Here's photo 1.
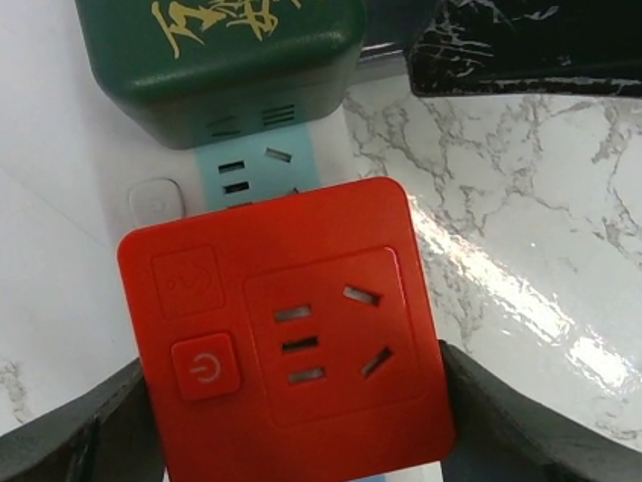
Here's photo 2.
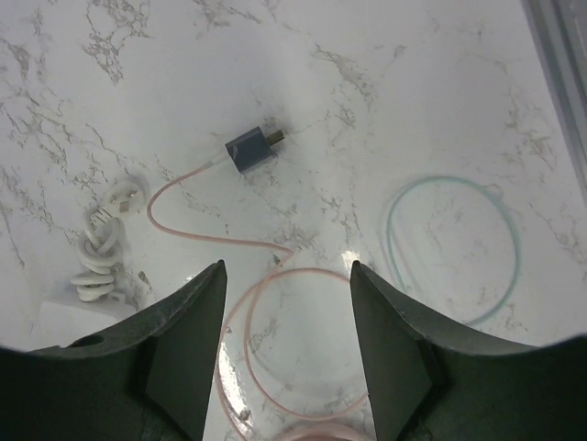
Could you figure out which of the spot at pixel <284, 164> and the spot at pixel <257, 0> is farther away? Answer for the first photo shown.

spot at pixel <284, 164>

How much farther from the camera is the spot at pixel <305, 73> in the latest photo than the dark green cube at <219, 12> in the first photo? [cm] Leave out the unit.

20.6

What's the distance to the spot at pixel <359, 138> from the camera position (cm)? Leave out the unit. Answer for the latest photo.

32.4

